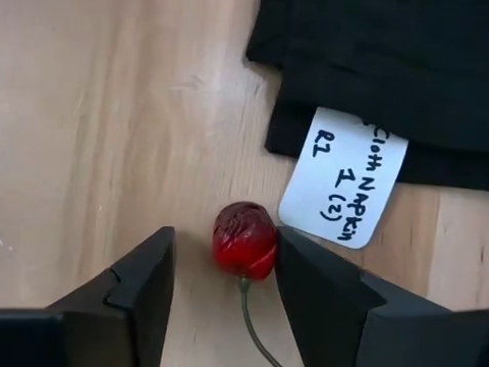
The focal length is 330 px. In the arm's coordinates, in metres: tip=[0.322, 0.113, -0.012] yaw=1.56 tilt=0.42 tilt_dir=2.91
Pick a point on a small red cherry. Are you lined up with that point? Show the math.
Small red cherry: pixel (243, 238)
Going straight down, the gripper lands at: (230, 243)
Error right in the picture ≈ 0.003 m
Error up in the picture ≈ 0.003 m
Picture right, in the arm's axes = (cos(yaw), sin(yaw)) = (cos(1.56), sin(1.56)) = (0.011, 1.000)
Picture up, in the arm's axes = (-sin(yaw), cos(yaw)) = (-1.000, 0.011)
Move = error right × picture right + error up × picture up = 0.003 × (0.011, 1.000) + 0.003 × (-1.000, 0.011) = (-0.003, 0.003) m
Target = tip + move = (0.322, 0.113) + (-0.003, 0.003) = (0.319, 0.116) m
Length of the move = √((-0.003)² + 0.003²) = 0.004 m
Lined up (within 0.02 m)? 0.004 < 0.02, so yes
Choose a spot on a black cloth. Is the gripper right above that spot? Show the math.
Black cloth: pixel (401, 70)
Going straight down, the gripper lands at: (230, 243)
Error right in the picture ≈ 0.059 m
Error up in the picture ≈ 0.058 m
Picture right, in the arm's axes = (cos(yaw), sin(yaw)) = (cos(1.56), sin(1.56)) = (0.011, 1.000)
Picture up, in the arm's axes = (-sin(yaw), cos(yaw)) = (-1.000, 0.011)
Move = error right × picture right + error up × picture up = 0.059 × (0.011, 1.000) + 0.058 × (-1.000, 0.011) = (-0.057, 0.060) m
Target = tip + move = (0.322, 0.113) + (-0.057, 0.060) = (0.265, 0.173) m
Length of the move = √((-0.057)² + 0.060²) = 0.083 m
Lined up (within 0.02 m)? 0.083 ≥ 0.02, so no
